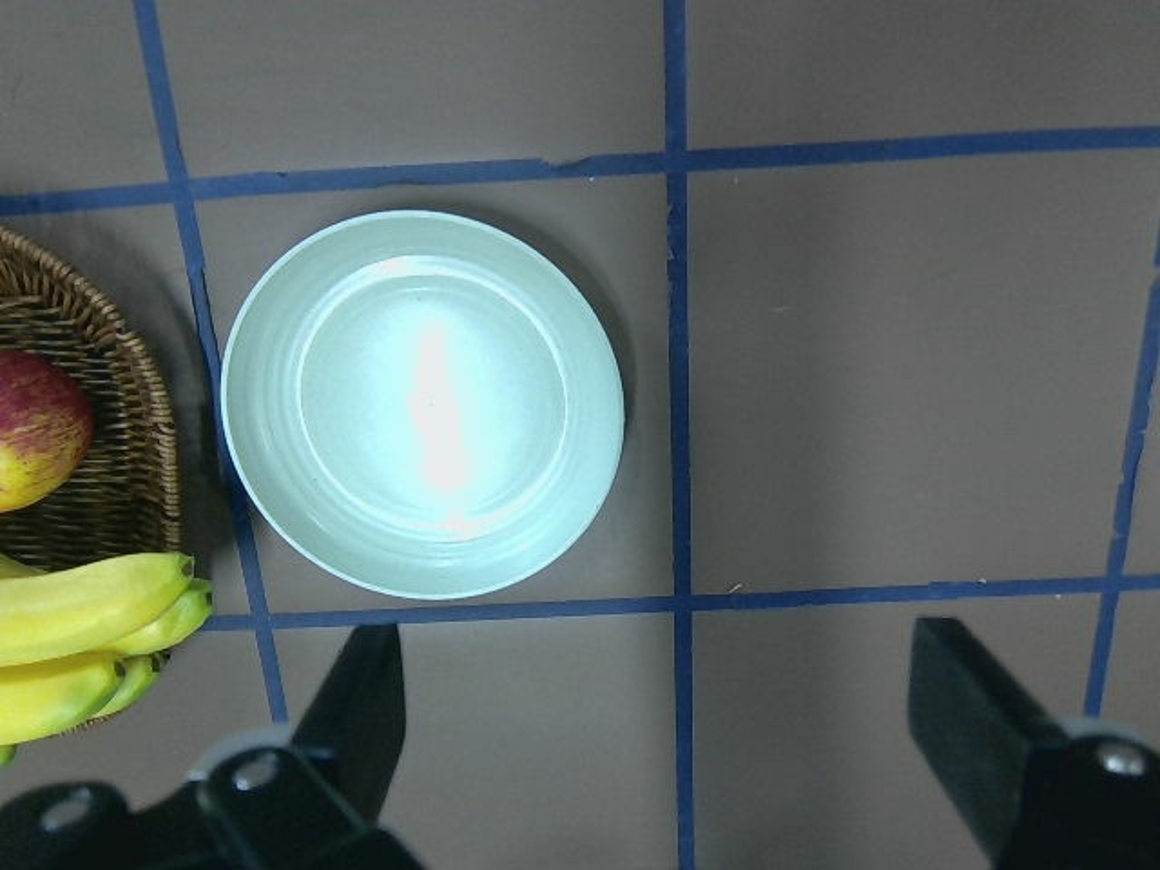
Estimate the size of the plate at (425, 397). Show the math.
Physical size ≈ 19.4 cm
Edge pixels: (222, 405), (622, 405)
Apparent size = 622 - 222 = 400 px
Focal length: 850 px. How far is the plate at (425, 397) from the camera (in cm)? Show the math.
Distance from the camera = focal length * physical size / apparent size = 850 * 19.4 / 400 = 41.2 cm
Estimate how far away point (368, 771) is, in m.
0.124
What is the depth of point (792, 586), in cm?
47.0
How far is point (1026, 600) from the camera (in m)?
0.473
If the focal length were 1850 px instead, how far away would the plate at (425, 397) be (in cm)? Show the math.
Distance from the camera = focal length * physical size / apparent size = 1850 * 19.4 / 400 = 89.7 cm
